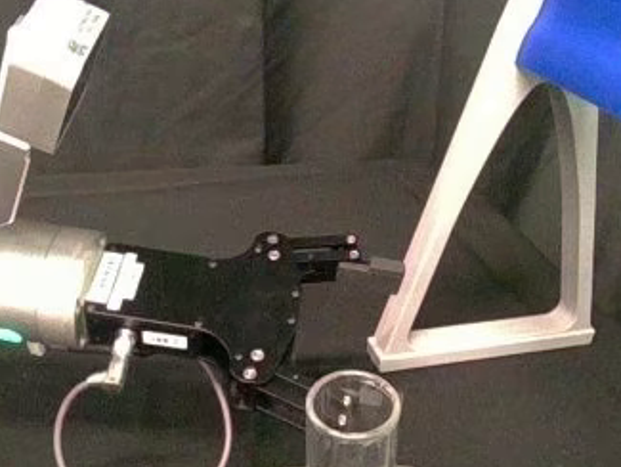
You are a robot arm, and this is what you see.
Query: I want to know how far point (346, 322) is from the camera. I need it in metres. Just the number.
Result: 0.548
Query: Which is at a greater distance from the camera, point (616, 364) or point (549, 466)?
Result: point (616, 364)
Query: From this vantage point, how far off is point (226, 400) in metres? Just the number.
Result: 0.376
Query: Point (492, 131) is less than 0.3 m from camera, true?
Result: no
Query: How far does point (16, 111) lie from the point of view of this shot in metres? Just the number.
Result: 0.251
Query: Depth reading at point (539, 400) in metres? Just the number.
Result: 0.489
